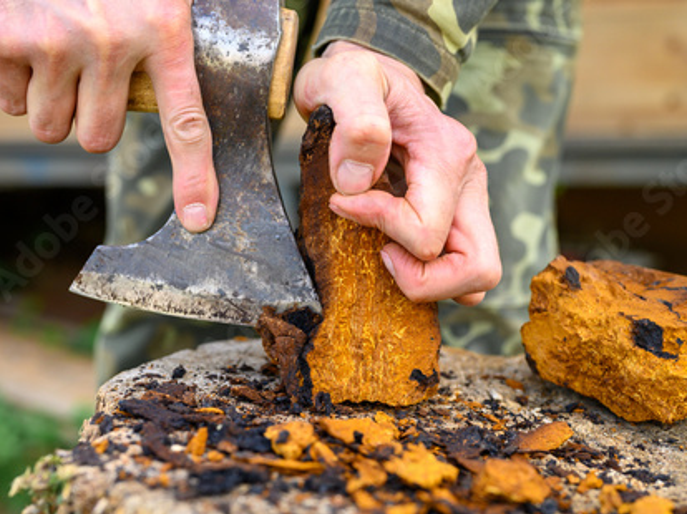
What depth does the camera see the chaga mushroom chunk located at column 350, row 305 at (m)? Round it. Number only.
0.54
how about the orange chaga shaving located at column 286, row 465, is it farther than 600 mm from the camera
no
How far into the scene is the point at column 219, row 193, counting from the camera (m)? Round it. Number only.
0.55
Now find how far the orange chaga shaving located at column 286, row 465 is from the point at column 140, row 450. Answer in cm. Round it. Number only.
6
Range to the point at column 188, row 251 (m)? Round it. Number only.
0.54
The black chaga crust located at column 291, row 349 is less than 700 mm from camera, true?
yes
